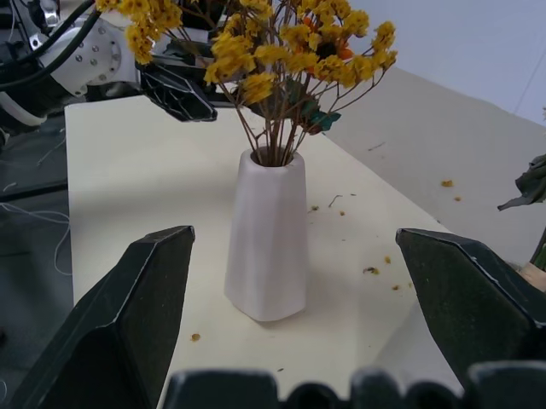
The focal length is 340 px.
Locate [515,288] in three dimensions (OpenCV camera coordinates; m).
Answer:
(0.048, 0.016, 0.064)

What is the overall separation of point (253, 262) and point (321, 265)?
0.10 m

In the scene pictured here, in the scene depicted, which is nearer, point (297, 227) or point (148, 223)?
point (297, 227)

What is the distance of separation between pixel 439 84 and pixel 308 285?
2.194 feet

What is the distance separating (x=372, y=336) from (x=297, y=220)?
12.5 cm

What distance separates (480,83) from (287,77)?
674mm

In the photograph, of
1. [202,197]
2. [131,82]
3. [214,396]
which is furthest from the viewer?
[202,197]

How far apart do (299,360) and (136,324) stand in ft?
0.74

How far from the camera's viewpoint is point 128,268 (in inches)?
2.70

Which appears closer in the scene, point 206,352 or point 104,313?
point 104,313

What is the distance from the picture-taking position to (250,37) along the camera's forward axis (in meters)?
0.18

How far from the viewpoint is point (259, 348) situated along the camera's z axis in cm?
26.7

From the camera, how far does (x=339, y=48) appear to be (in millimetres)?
181

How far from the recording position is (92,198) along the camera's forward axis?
415 millimetres

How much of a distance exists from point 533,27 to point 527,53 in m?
0.04

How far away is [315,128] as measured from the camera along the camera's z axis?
21.2cm

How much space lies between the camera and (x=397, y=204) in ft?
1.38

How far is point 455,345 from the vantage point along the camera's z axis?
7.6 centimetres

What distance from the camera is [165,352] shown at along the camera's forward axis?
7.7 centimetres

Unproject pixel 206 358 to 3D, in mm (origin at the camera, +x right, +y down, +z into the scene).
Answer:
(-47, 119, 259)

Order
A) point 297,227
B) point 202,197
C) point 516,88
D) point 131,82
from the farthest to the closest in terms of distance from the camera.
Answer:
point 516,88
point 202,197
point 131,82
point 297,227

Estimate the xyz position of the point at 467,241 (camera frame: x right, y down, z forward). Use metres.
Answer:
(0.047, 0.009, 0.078)

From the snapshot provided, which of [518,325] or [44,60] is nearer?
[518,325]
